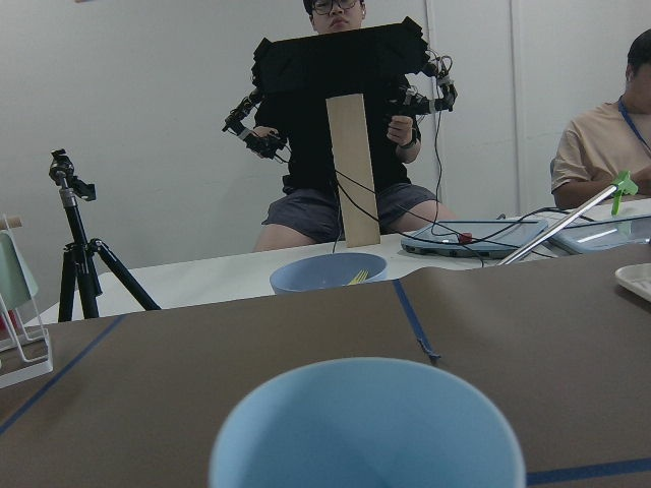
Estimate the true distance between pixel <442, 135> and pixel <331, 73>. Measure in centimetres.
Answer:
approx. 143.7 centimetres
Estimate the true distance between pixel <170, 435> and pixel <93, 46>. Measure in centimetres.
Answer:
approx. 240.9 centimetres
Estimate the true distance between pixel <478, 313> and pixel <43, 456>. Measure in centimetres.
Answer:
approx. 43.7 centimetres
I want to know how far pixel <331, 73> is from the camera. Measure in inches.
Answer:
approx. 46.0 inches
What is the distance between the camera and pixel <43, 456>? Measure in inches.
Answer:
approx. 15.1 inches
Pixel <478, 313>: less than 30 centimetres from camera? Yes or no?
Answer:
no
